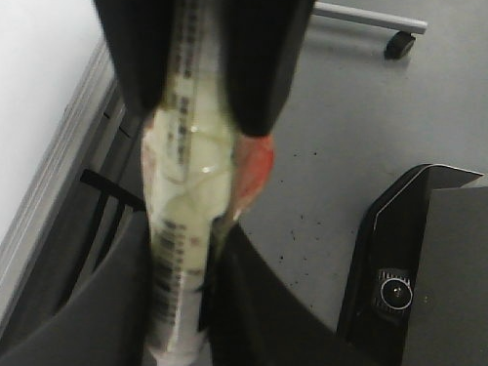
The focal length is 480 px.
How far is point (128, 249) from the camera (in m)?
0.093
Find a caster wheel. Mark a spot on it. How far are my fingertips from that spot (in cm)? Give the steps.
Where the fingertips would meet: pixel (182, 251), depth ≈ 11.6 cm
Caster wheel: pixel (401, 43), depth ≈ 109.3 cm
Forward = object depth - fingertip depth = 109.3 - 11.6 = 97.7 cm
Right of the fingertips ≈ 49.0 cm
Down from the fingertips ≈ -19.3 cm
Total distance = √(forward² + right² + down²) = √(97.7² + 49.0² + (-19.3)²) = 111.0 cm
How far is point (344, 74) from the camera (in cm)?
113.4
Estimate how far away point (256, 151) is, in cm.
10.1
